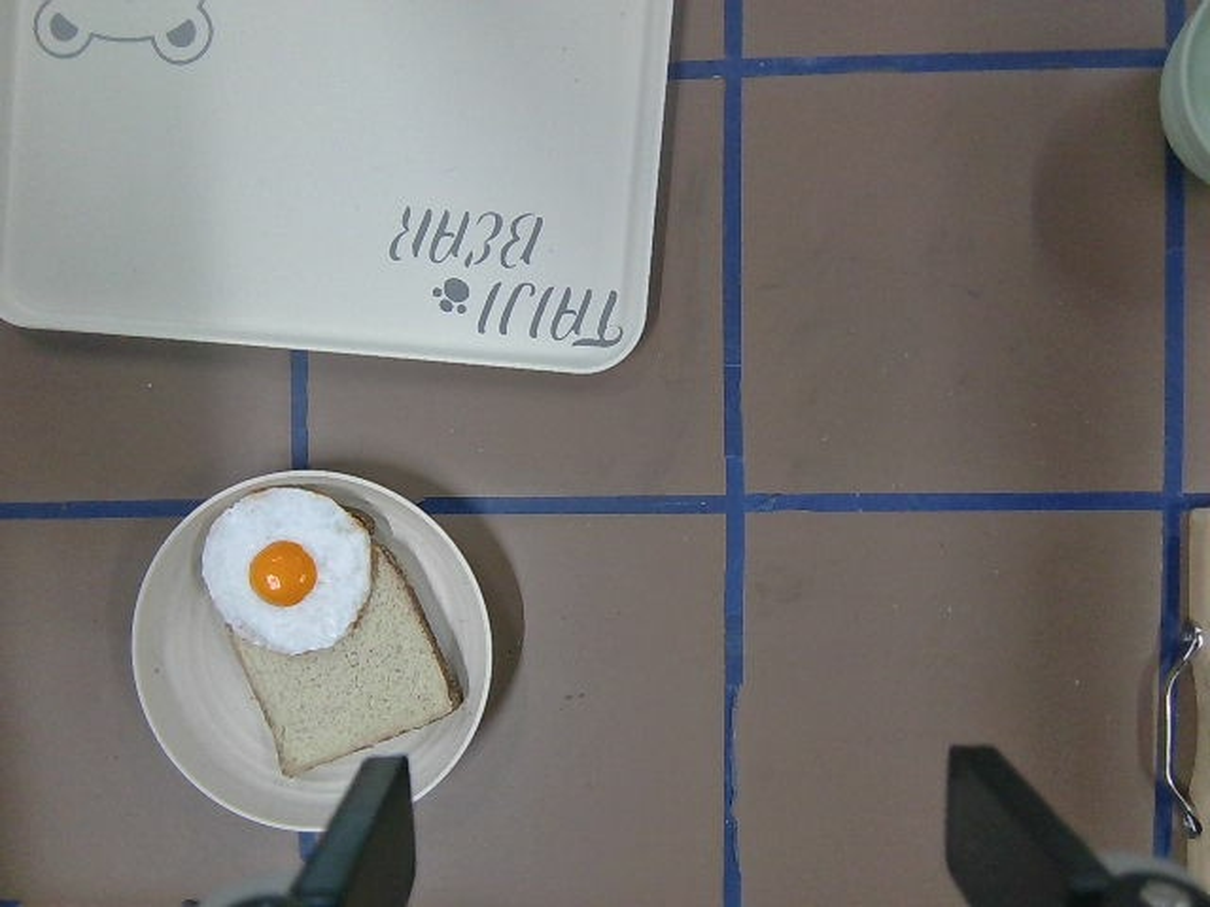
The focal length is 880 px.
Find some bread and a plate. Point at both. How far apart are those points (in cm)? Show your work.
Bread: at (346, 698), depth ≈ 48.2 cm
Plate: at (199, 707), depth ≈ 49.4 cm
Difference across the image ≈ 8.7 cm
Depth difference = 49.4 - 48.2 = 1.2 cm
Total distance = √(difference across the image² + depth difference²) = √(8.7² + 1.2²) = 8.8 cm
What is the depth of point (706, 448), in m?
0.48
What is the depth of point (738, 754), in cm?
49.0
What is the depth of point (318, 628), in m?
0.47
